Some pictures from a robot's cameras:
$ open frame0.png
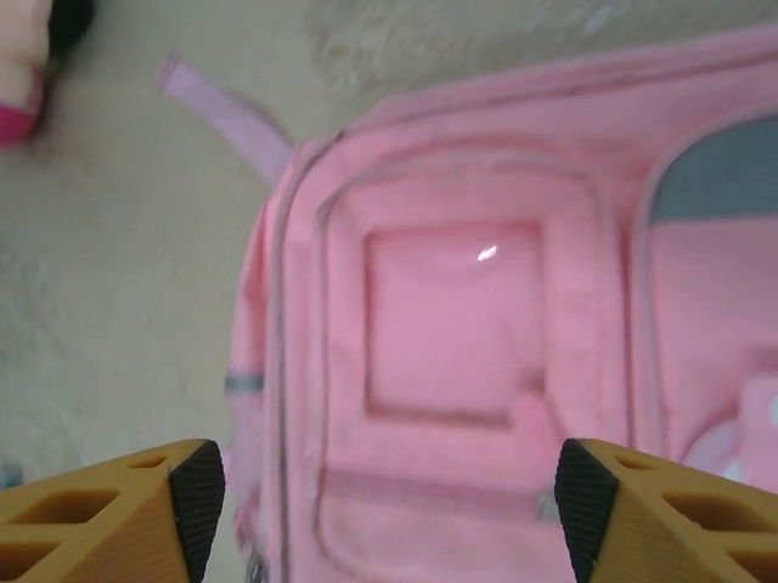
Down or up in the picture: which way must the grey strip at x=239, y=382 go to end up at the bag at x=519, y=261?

up

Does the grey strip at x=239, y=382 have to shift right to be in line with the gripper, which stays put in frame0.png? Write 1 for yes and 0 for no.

1

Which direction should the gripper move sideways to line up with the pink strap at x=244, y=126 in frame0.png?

left

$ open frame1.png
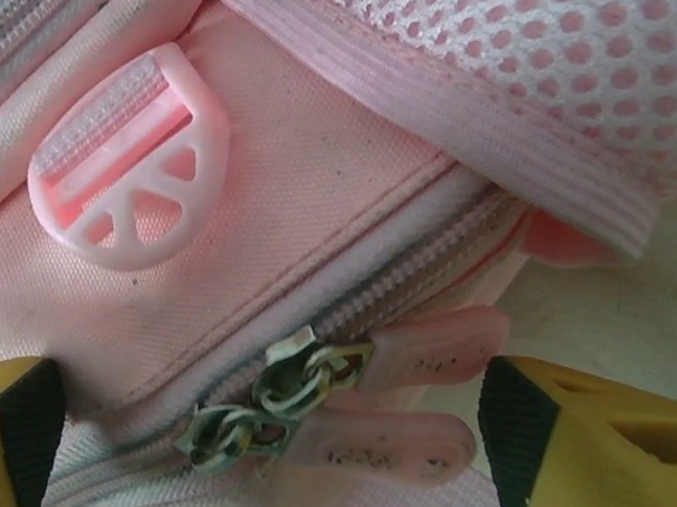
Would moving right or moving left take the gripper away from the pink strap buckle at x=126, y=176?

right

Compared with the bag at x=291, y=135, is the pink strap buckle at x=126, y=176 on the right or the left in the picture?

left

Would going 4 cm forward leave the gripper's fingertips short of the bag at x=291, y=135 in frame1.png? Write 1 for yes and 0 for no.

0

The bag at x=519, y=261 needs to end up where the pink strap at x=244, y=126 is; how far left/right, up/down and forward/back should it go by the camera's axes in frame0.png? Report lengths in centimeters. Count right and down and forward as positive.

(-14.1, -9.8, +14.7)

